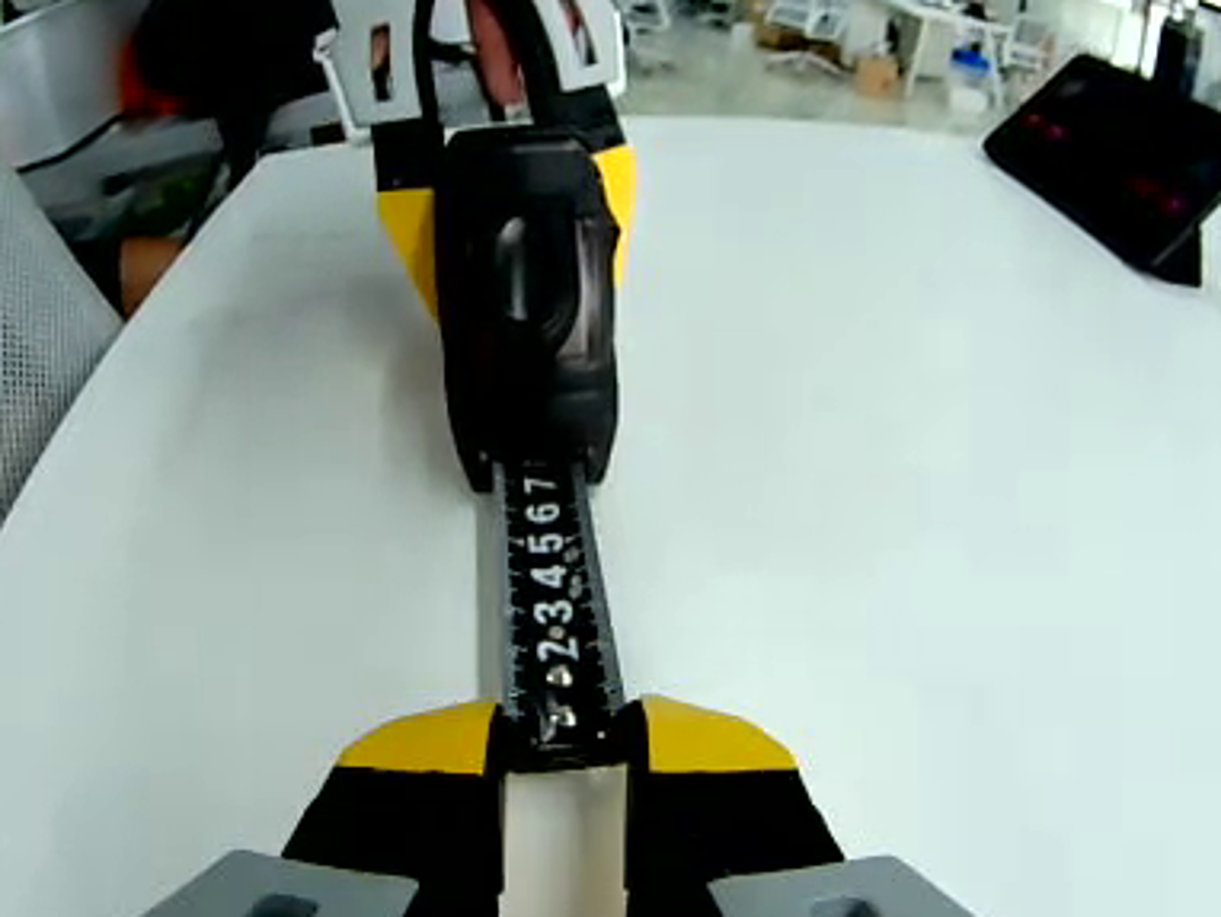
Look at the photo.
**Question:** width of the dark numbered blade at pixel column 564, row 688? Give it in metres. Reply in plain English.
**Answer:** A grasp on the dark numbered blade at pixel column 564, row 688 requires a jaw opening of about 0.022 m.

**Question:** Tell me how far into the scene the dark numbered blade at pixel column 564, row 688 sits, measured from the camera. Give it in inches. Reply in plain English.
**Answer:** From where the picture was taken, the dark numbered blade at pixel column 564, row 688 is about 4.5 in away.

